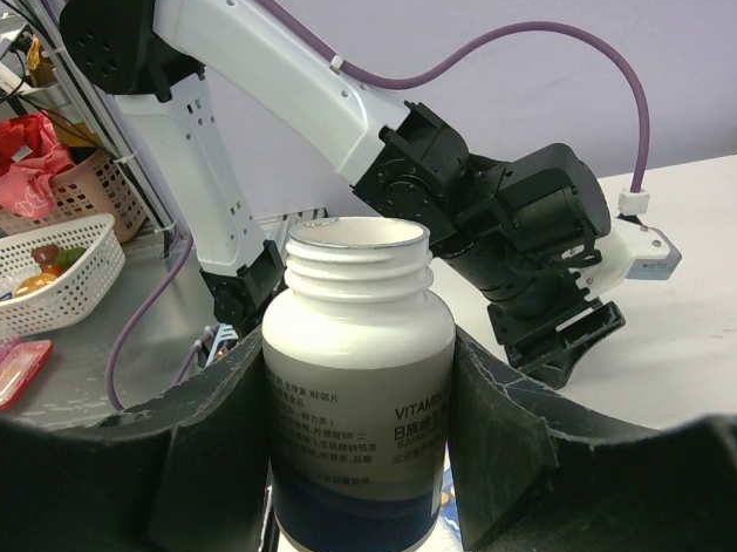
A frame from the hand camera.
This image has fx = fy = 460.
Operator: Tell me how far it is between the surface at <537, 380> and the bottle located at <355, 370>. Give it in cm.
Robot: The segment joining the surface at <537, 380> and the bottle located at <355, 370> has a length of 37.6 cm.
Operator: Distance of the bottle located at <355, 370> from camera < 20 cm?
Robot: yes
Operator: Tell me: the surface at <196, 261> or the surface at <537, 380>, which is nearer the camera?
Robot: Between the surface at <537, 380> and the surface at <196, 261>, the nearer to the camera turns out to be the surface at <537, 380>.
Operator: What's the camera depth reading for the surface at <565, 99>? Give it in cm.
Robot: The surface at <565, 99> is at a depth of 70.1 cm.
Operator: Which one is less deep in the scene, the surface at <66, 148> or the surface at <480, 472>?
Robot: Looking at the surface at <66, 148> and the surface at <480, 472>, what sits nearer the lens is the surface at <480, 472>.
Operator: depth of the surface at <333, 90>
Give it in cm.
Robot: The surface at <333, 90> appears at a camera distance of 30.3 cm.
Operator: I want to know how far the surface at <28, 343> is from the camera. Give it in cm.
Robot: Along the camera's viewing axis, the surface at <28, 343> is 68.1 cm out.
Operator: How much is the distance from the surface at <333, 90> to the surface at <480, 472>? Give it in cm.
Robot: The surface at <480, 472> lies at a distance from the surface at <333, 90> of about 26.9 cm.
